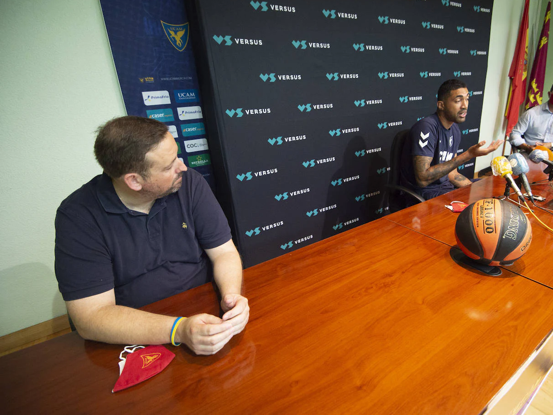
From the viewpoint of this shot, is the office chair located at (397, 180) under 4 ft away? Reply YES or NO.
NO
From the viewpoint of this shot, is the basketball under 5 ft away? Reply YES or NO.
YES
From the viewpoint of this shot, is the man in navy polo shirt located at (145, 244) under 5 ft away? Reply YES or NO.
YES
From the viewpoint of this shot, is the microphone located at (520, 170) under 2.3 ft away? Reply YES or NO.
NO
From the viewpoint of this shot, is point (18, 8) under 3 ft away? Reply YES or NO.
NO
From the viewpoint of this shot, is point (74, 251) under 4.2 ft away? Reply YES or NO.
YES
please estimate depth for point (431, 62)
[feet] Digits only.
8.8
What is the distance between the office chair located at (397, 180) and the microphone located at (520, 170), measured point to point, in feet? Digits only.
2.4
